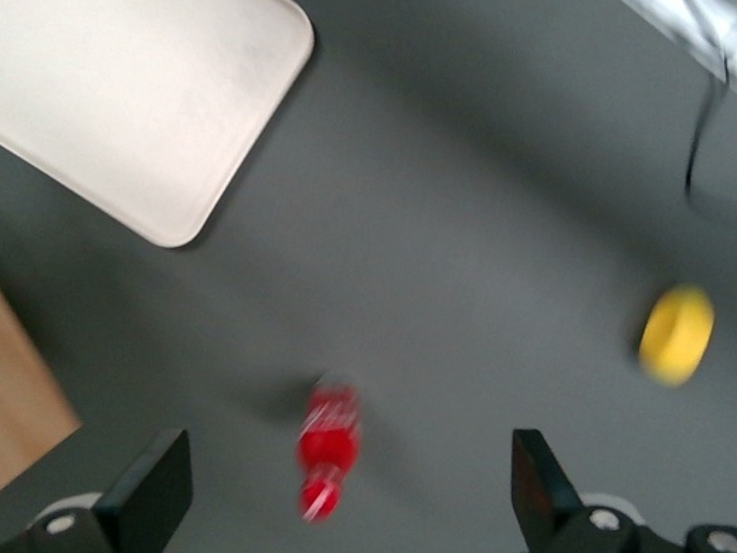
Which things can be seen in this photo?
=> A white tray or board, a red bottle-shaped object, a yellow rounded object, a wooden piece, a dark cable, a white item in the corner and black gripper fingers
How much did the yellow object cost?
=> The photo can't tell us that
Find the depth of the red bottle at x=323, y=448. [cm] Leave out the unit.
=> 45.5
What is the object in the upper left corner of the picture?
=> A white tray or board with rounded corners
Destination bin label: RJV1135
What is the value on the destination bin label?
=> RJV1135
